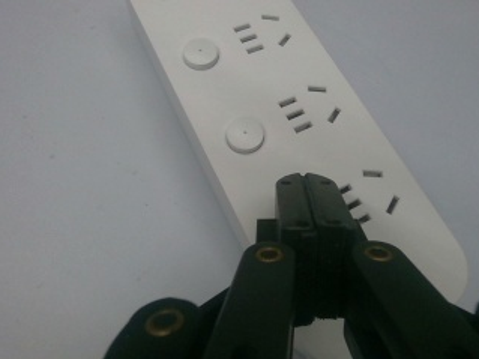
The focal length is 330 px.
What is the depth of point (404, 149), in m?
0.17
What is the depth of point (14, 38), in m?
0.17
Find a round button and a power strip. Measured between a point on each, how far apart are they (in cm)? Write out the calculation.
Round button: pixel (200, 50), depth: about 13.4 cm
Power strip: pixel (272, 111), depth: about 12.8 cm
Offset in the image plane: about 4.0 cm
Depth offset = 13.4 - 12.8 = 0.6 cm
Distance = sqrt(offset in the image plane^2 + depth offset^2) = sqrt(4.0^2 + 0.6^2) = 4.0 cm
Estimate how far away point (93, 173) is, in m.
0.15
